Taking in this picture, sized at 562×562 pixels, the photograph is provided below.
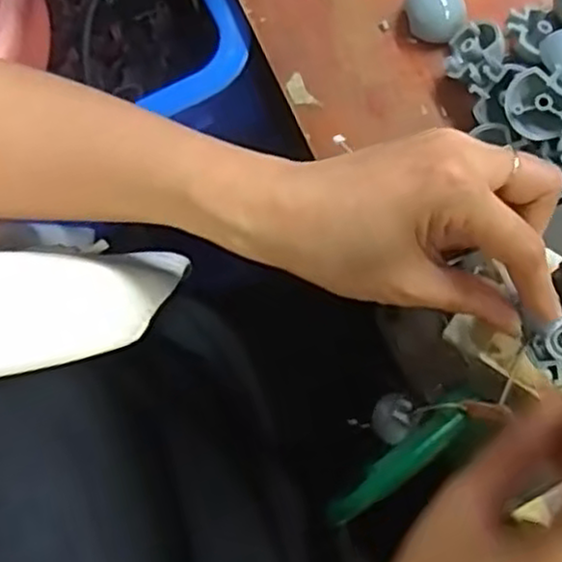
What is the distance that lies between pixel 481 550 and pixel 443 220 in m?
0.111

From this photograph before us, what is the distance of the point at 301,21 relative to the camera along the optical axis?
40.9 centimetres

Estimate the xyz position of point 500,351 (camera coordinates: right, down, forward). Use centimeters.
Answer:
(9.6, 3.0, 31.2)

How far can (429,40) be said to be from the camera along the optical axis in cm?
38.7

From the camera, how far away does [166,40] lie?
60.4 cm

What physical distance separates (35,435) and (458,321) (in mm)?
173

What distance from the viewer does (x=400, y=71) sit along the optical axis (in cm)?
39.3

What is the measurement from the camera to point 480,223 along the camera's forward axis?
260mm

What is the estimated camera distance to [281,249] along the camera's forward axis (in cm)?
28.9

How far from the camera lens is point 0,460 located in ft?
0.839

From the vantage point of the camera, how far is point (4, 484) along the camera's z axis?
0.835 ft

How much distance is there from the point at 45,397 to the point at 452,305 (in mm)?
150

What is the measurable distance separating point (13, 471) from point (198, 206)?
0.109 metres

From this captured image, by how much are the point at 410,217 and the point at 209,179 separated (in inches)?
3.46

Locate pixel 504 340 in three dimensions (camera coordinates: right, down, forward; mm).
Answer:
(98, 26, 312)

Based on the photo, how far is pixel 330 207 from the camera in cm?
27.6

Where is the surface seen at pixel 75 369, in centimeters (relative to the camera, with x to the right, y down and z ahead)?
(-7.1, 2.9, 28.3)

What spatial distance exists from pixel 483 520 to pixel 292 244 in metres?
0.119
